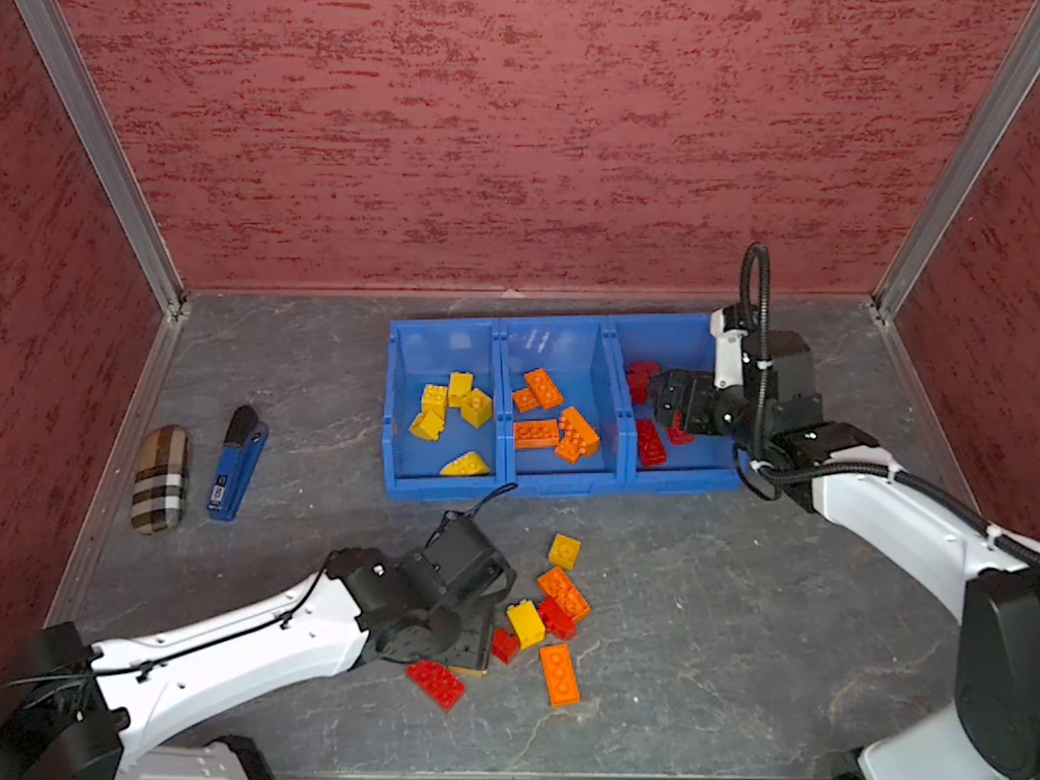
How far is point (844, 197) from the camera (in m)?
1.118
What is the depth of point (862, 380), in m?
1.142
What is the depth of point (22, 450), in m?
0.894
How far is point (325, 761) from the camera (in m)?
0.805
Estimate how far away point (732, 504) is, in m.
0.996
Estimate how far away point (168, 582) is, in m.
0.936
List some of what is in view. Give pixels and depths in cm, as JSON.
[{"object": "plaid brown glasses case", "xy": [163, 458], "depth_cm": 100.1}, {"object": "orange lego", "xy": [559, 667], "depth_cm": 85.7}]
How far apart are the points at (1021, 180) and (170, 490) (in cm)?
116.9
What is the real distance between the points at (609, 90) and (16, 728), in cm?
89.3
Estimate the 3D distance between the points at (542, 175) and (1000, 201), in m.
0.618
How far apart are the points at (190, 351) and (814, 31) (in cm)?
98.6
